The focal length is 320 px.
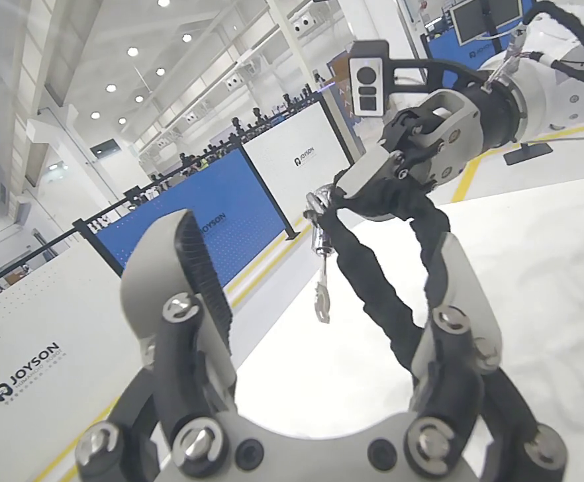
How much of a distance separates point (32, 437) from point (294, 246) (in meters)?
2.070

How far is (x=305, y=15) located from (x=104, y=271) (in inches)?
174.83

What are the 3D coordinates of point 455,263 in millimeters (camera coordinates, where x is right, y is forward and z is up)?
(57, 107, -8)

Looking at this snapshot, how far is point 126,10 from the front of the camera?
4.307 m

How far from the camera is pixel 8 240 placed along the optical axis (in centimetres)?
602.7

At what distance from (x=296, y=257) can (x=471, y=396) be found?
2530mm

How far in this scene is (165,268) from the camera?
0.342 ft

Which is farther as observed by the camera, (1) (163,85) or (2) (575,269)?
(1) (163,85)

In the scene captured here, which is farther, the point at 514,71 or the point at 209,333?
the point at 514,71

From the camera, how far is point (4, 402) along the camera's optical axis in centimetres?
166.0

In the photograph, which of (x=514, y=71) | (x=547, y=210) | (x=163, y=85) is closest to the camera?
(x=514, y=71)

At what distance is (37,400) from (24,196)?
627.3cm

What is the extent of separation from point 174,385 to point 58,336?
222.6 centimetres

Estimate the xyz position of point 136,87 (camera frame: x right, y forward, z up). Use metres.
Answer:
(-3.041, 6.141, 2.992)

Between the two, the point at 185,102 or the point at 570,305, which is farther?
the point at 185,102

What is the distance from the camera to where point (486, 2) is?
166.5cm

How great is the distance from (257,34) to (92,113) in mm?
3542

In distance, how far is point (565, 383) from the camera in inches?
10.03

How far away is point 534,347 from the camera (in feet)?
0.968

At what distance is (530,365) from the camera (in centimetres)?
28.3

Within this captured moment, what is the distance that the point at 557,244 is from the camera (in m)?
0.381

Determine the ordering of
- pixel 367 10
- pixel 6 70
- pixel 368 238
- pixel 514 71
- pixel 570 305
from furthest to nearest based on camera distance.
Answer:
pixel 6 70
pixel 367 10
pixel 368 238
pixel 570 305
pixel 514 71

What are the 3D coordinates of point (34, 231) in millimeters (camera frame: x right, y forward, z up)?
(-5018, 6250, 186)
